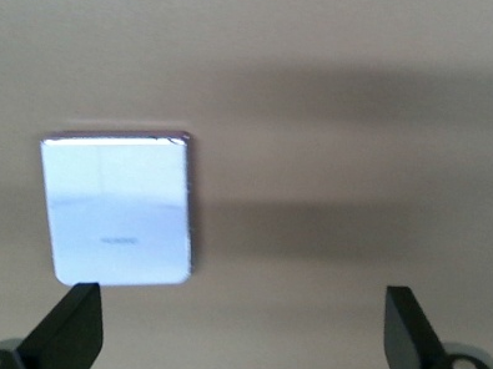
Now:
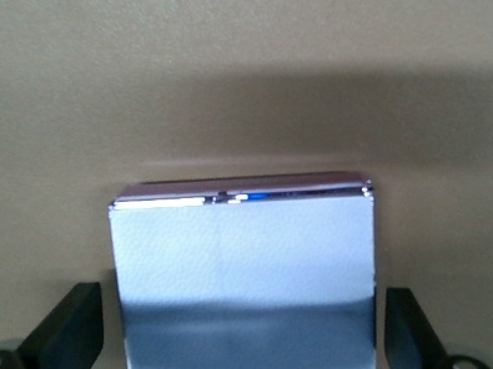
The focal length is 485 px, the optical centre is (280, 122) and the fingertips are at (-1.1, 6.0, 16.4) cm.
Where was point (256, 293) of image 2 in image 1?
[120, 192]
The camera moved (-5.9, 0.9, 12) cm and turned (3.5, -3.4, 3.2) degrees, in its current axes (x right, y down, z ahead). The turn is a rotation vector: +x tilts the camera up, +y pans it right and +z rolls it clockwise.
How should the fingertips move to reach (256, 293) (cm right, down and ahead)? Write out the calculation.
In image 1: (120, 192)
Lens distortion: small
With the camera's turn undone = (120, 192) rotated by (-3.5, 3.4, -3.2) degrees = (155, 229)
Parallax in x = 155 - 256 = -101 px
Pixels from centre = 155 - 280 = -125 px
Depth = (focal length * move right - pixels from centre * move ahead) / parallax = (485 * (-5.9) - (-125) * 12) / (-101) = (-2861.5 - (-1500)) / (-101) = -1361.5 / (-101) = 13.5 cm
Right of the camera = (x - centre x) * depth / focal length = (256 - 280) * 13.5 / 485 = -0.7 cm
Down from the camera = (y - centre y) * depth / focal length = (293 - 122) * 13.5 / 485 = 4.8 cm
Offset = (right, down, depth) - fingertips = (-0.7, 4.8, 13.5) - (-1.1, 6.0, 16.4) = (0.4, -1.2, -2.9) cm
Would the fingertips close on that exact spot? maybe
